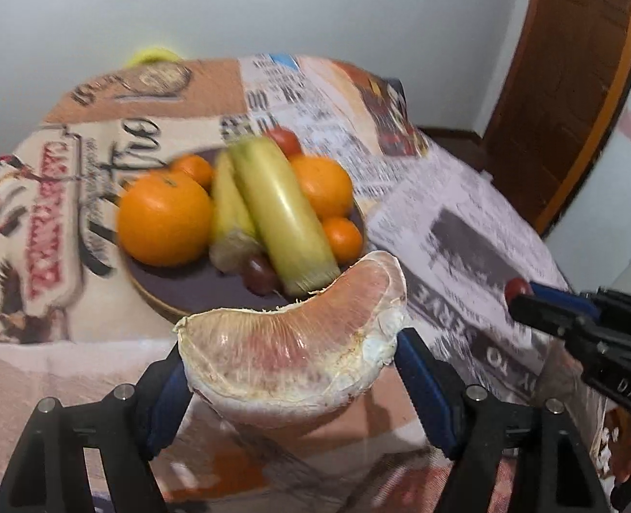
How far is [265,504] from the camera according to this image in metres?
0.11

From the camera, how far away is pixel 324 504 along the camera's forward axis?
115 mm

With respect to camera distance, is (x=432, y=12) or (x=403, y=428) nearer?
(x=403, y=428)

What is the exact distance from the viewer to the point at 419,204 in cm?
29.0

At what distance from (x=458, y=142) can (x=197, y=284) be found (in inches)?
84.85

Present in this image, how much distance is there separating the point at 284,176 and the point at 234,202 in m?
0.04

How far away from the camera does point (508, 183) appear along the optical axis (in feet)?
5.36

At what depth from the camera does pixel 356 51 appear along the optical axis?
3.898 feet

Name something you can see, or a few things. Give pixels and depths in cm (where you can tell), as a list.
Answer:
- peeled pomelo wedge (297, 343): 10.2 cm
- long yellow-green fruit (282, 212): 17.7 cm
- dark plate (200, 292): 17.9 cm
- wooden door (568, 62)

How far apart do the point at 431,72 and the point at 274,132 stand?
167.0cm

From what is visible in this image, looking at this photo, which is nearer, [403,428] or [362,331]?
[362,331]

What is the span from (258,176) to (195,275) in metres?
0.08

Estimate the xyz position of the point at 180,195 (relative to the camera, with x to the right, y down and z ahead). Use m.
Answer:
(-0.081, -0.036, 0.163)

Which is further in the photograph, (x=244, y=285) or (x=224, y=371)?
(x=244, y=285)

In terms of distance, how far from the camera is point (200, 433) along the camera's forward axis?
0.431 feet

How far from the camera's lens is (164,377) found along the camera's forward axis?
7.9cm

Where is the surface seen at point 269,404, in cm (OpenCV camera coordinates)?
(-1.4, 4.6, 8.3)

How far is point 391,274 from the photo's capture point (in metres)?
0.13
